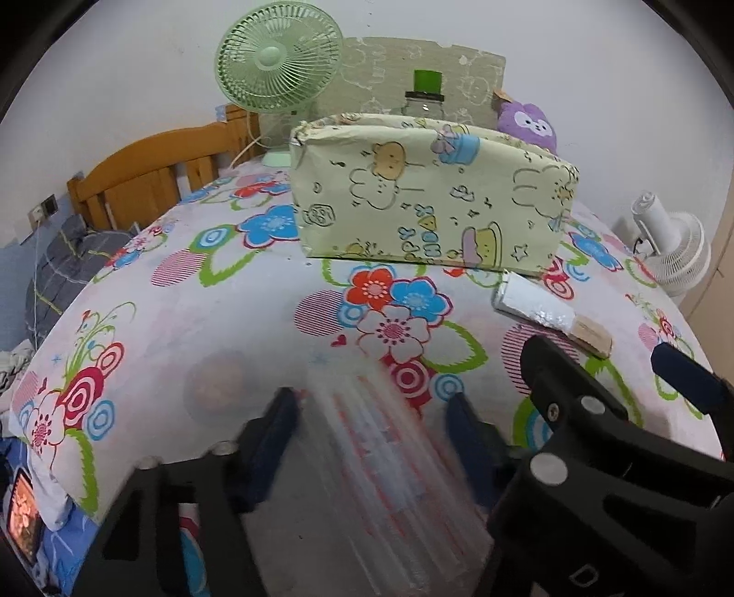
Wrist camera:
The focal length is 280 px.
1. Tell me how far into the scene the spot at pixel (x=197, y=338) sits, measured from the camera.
0.150 m
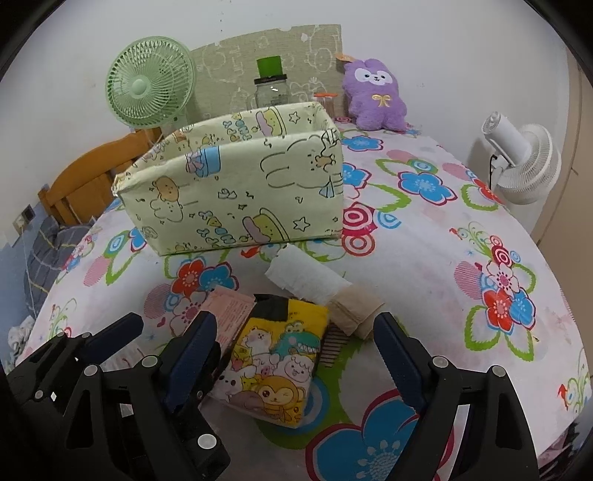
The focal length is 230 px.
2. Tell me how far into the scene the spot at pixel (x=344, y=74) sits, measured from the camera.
0.448 m
